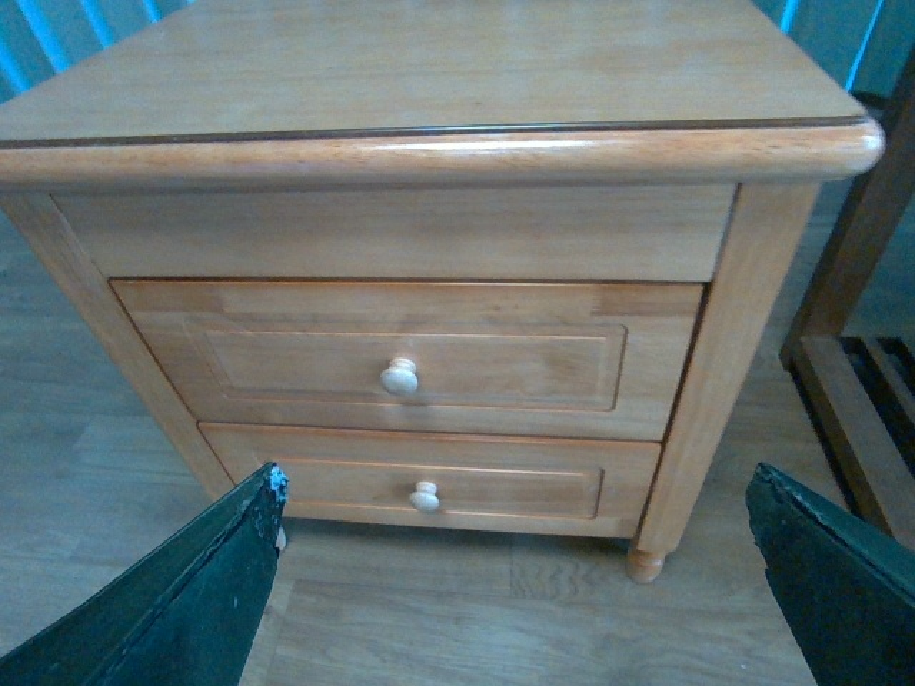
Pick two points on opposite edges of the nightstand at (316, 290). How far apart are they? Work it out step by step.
True size ≈ 44.3 cm
Edges: (65, 290), (778, 290)
Size in the image = 778 - 65 = 713 px
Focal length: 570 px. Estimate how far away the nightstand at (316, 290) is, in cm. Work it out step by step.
Depth = focal length · true size / size in the image = 570 · 44.3 / 713 = 35.4 cm
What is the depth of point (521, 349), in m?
0.37
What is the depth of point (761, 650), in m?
0.55
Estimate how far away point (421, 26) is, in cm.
41.0
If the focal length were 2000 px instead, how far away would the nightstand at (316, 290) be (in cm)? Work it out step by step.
Depth = focal length · true size / size in the image = 2000 · 44.3 / 713 = 124.3 cm
